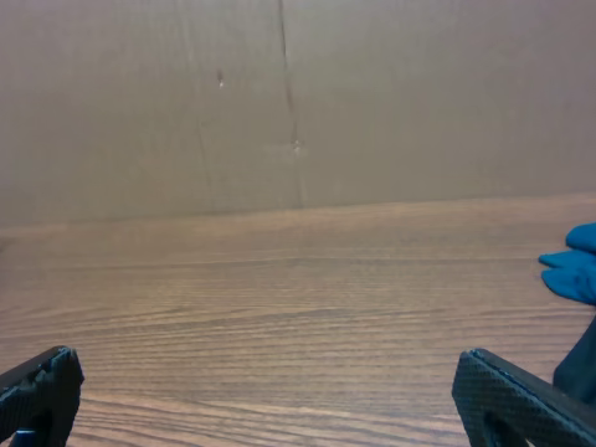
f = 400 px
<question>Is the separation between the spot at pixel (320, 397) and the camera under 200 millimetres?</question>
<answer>Nope.</answer>
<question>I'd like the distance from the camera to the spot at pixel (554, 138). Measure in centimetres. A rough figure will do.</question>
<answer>56 centimetres, roughly.</answer>
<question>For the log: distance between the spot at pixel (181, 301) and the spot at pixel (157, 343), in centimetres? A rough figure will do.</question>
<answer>My estimate is 7 centimetres.</answer>
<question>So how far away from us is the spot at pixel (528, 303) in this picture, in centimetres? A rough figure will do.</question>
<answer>The camera is 39 centimetres from the spot at pixel (528, 303).</answer>
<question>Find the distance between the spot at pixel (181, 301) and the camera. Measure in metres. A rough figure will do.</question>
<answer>Estimated at 0.46 metres.</answer>
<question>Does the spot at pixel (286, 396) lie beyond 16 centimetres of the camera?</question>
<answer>Yep.</answer>
